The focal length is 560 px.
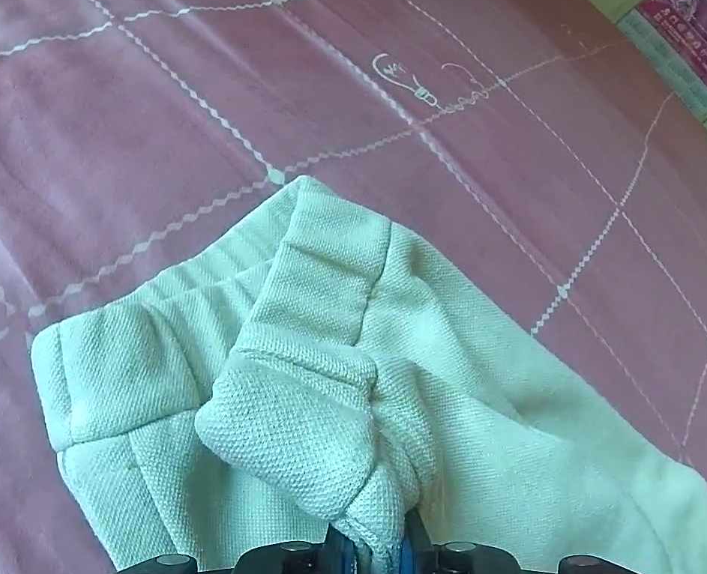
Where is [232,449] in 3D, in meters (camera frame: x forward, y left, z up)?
(0.131, 0.030, -0.039)

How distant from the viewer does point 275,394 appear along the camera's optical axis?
137 mm

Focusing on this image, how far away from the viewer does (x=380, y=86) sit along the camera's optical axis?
378 millimetres

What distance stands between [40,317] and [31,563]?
85mm

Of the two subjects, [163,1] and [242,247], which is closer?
[242,247]

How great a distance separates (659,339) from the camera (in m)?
0.390

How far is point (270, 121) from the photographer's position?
30.0cm

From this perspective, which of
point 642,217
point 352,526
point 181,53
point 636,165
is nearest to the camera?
point 352,526

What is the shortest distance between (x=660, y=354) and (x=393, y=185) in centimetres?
24.2

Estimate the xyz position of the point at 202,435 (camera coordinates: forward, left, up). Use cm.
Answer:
(13.3, 3.8, -3.6)

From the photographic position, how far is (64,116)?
0.232 metres

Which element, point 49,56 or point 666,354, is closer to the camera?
point 49,56

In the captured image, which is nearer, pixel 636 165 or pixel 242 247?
pixel 242 247

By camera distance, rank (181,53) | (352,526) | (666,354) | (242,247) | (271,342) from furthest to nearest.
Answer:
(666,354) > (181,53) > (242,247) > (271,342) > (352,526)

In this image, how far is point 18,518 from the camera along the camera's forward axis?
135 mm

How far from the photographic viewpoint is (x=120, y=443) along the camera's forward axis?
13.9 cm

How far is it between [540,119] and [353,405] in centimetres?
40.9

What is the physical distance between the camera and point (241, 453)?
0.130 m

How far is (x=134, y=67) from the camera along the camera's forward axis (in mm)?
273

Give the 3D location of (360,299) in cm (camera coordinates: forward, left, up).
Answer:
(18.9, -0.3, -0.4)

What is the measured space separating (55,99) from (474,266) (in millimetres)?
245

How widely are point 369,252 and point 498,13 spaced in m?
0.519

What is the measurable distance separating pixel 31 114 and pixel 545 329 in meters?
0.304
